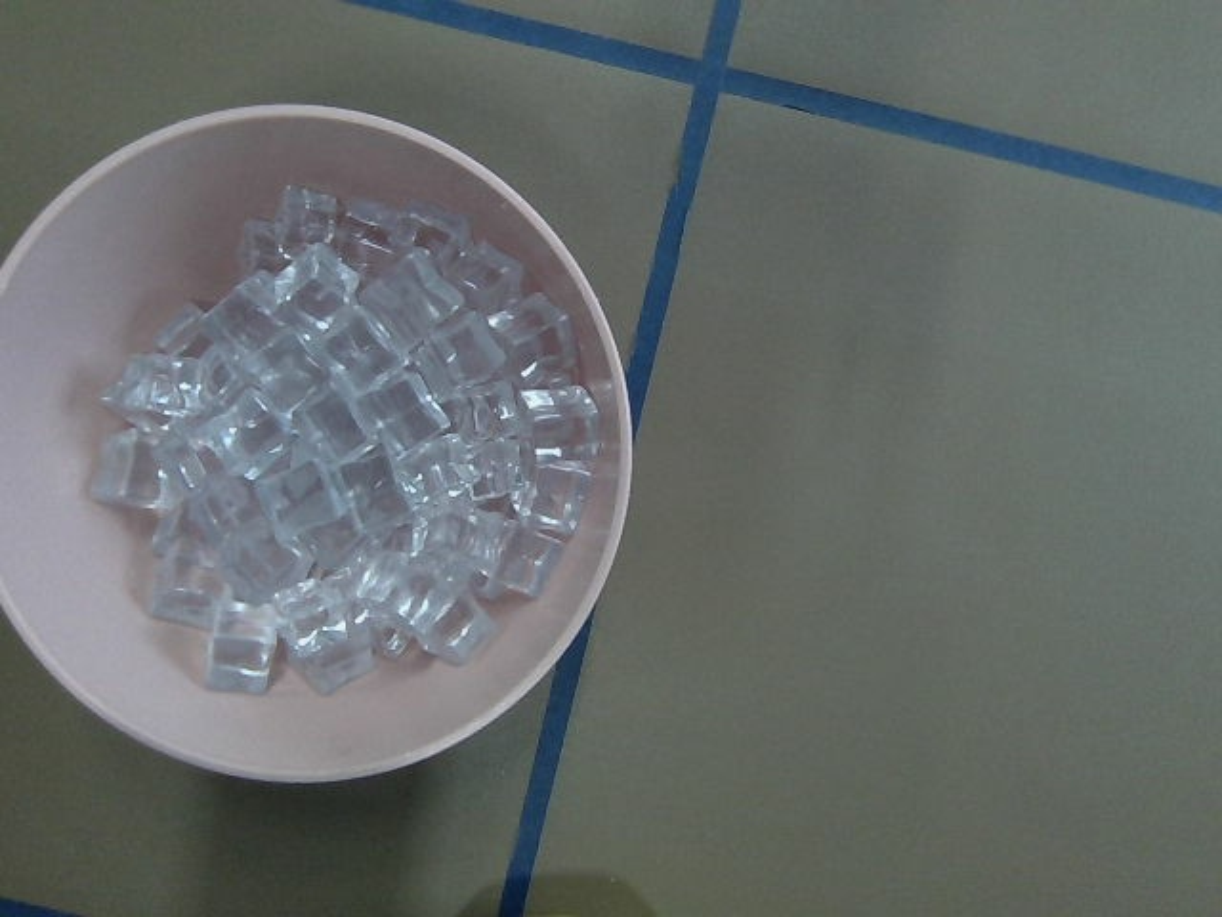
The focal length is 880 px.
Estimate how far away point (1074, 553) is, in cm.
36.0
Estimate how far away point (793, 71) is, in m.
0.350
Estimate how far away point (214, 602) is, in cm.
30.9
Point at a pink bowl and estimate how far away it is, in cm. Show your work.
Location: (138, 239)
Endpoints: (315, 107), (315, 780)
Apparent size = 780 - 107 = 673 px
Physical size: about 20.0 cm
Distance = focal length * physical size / apparent size = 880 * 20.0 / 673 = 26.2 cm
